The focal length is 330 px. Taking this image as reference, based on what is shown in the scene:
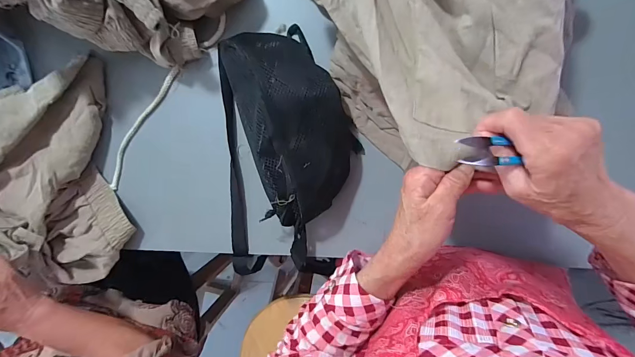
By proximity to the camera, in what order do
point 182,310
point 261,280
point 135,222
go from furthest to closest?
point 261,280 → point 182,310 → point 135,222

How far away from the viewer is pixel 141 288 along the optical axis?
65.0 centimetres

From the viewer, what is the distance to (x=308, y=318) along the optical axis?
0.344 metres

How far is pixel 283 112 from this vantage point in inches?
16.04

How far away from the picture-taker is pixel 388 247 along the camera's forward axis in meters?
0.302

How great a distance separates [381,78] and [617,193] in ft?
0.670

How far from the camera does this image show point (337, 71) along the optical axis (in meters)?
0.458

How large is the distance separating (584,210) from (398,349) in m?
0.170

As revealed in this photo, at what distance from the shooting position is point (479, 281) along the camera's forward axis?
326 mm

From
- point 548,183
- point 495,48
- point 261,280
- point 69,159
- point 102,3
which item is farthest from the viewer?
point 261,280

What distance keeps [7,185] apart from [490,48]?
647 mm

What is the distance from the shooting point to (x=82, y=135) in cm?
49.6

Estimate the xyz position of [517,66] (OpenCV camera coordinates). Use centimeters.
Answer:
(16.7, -9.3, 27.4)

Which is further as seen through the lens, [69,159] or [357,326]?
[69,159]

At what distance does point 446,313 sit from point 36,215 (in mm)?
558

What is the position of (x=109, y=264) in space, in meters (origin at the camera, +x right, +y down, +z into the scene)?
(-0.329, 0.135, 0.517)

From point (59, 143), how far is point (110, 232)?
15.1 cm

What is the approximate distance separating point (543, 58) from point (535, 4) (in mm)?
43

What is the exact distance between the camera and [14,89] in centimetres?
49.8

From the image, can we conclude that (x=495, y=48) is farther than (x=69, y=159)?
No

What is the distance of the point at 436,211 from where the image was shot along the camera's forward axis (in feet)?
0.883

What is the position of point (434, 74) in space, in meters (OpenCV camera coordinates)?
(0.105, -0.093, 0.292)

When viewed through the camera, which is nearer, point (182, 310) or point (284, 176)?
point (284, 176)
